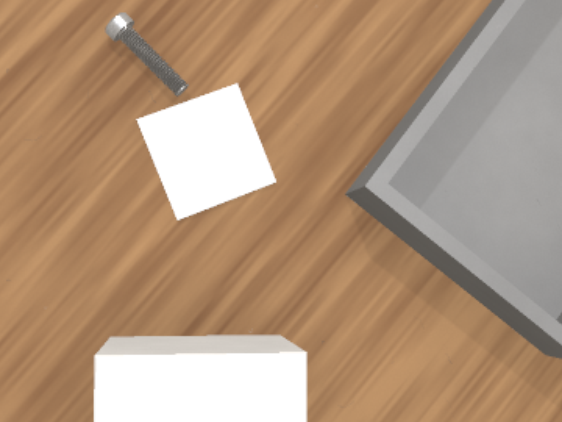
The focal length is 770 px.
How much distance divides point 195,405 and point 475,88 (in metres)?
0.205

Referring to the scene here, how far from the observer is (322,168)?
0.366m

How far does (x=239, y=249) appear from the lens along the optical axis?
358 mm

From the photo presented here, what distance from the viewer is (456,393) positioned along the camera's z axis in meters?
0.367

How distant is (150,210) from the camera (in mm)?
353

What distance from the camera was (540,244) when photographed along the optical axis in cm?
37.5

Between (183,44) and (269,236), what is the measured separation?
9.6cm

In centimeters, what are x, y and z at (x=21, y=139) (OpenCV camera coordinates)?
(-11.4, -3.1, 34.8)

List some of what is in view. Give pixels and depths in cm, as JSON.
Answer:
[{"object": "bolt", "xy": [144, 52], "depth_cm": 34.8}, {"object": "tile", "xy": [206, 150], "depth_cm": 35.6}]

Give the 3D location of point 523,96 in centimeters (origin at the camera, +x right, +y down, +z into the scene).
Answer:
(11.9, -5.6, 37.9)

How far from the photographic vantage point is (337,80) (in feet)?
1.212

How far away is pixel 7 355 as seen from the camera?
1.117 ft

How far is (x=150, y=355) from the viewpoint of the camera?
0.276 metres
